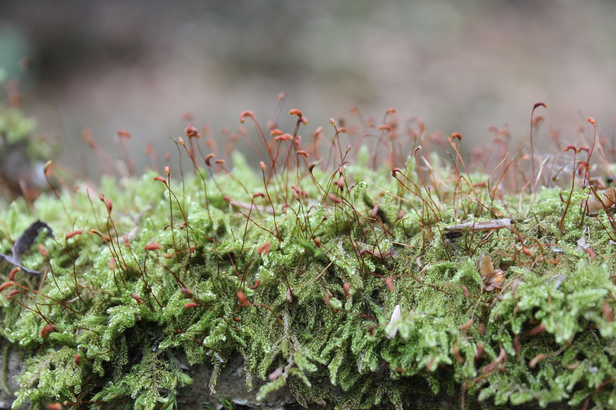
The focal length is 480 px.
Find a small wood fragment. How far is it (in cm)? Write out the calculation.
Position in the image: (481, 225)
Edges: (446, 229), (511, 222)
Span in the image = sqrt((511 - 446)**2 + (229 - 222)**2) = 65 px
Real span ~ 1.1 cm
Depth = focal length * real span / span in the image = 480 * 1.1 / 65 = 8.1 cm
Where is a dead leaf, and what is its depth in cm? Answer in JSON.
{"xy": [489, 273], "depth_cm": 7.5}
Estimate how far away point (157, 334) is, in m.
0.08
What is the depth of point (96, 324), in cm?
8.1
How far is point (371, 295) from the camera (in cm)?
7.9
